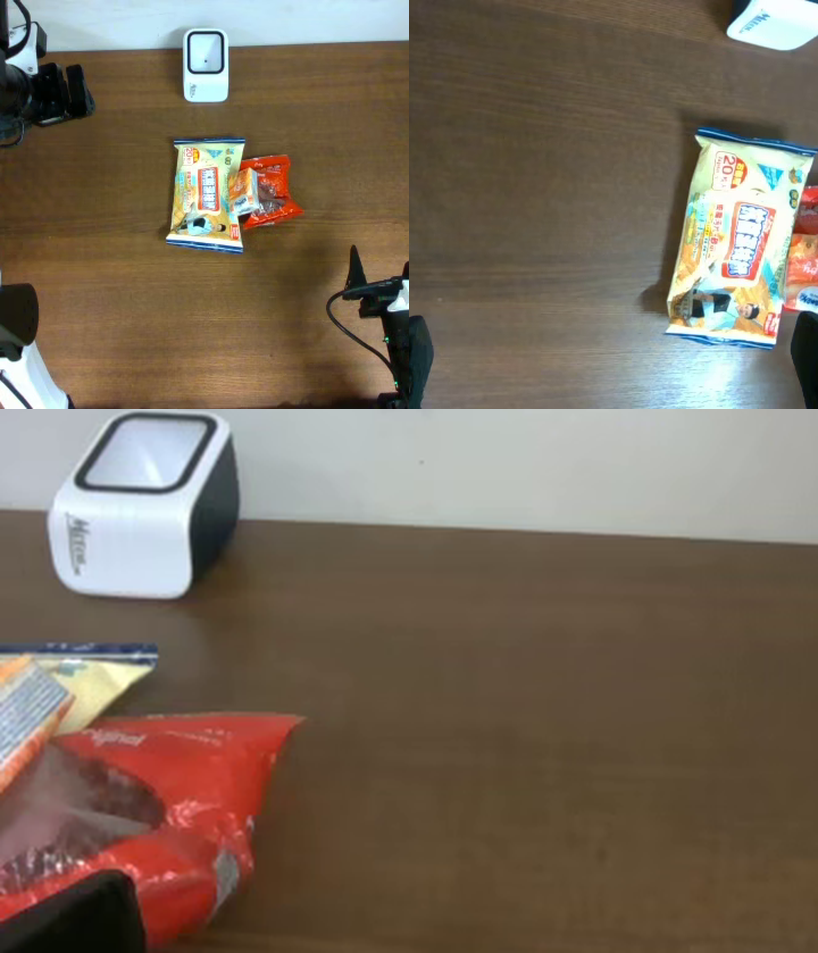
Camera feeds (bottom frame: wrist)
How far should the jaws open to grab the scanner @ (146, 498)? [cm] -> 11.9cm
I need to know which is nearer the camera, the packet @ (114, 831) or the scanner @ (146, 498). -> the packet
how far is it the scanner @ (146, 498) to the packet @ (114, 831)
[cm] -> 27.9cm
